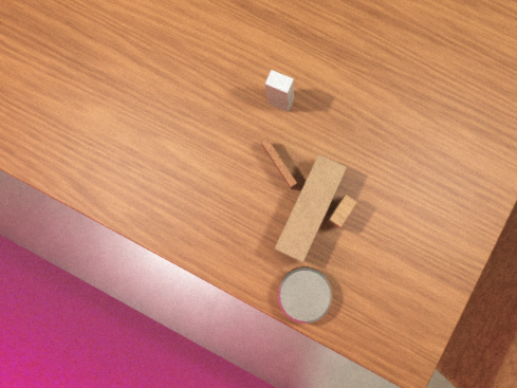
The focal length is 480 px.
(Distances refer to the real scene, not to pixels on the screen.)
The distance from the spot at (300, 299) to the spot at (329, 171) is 202 mm.
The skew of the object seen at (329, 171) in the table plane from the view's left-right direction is 65°.
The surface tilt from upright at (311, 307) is 90°.
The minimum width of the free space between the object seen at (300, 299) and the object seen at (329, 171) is 10 mm.
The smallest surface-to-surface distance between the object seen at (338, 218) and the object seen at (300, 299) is 75 mm.
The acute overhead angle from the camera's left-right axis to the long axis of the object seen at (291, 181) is 57°.
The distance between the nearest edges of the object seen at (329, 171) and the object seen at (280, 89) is 93 mm.
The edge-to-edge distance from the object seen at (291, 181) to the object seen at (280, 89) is 60 mm.
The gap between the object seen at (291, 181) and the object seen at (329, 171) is 12 mm.
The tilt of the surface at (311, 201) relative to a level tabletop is 0°.
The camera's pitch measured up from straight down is 6°.
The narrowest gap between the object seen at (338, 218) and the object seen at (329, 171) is 9 mm.
